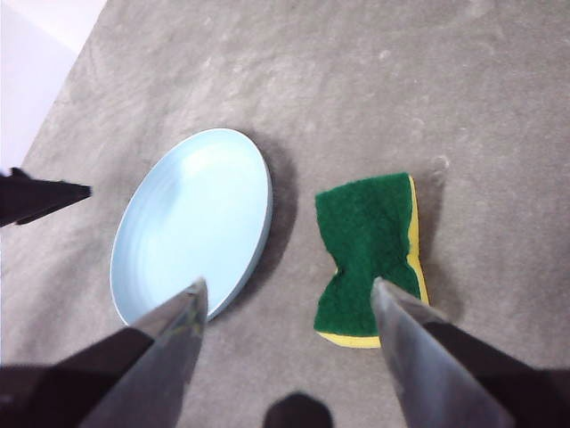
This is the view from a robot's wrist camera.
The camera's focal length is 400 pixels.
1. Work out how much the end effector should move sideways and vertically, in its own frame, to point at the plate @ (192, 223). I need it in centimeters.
Move 9.9 centimeters left and 8.3 centimeters down.
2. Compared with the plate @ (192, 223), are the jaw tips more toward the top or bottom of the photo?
The jaw tips are closer to the bottom edge than the plate @ (192, 223).
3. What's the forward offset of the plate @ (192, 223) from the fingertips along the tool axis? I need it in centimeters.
It's 25.6 centimeters.
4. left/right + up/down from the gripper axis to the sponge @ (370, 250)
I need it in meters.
It's 0.048 meters right and 0.037 meters down.
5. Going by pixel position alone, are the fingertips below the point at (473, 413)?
No.
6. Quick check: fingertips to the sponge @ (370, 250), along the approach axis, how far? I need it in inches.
4.1 inches forward.
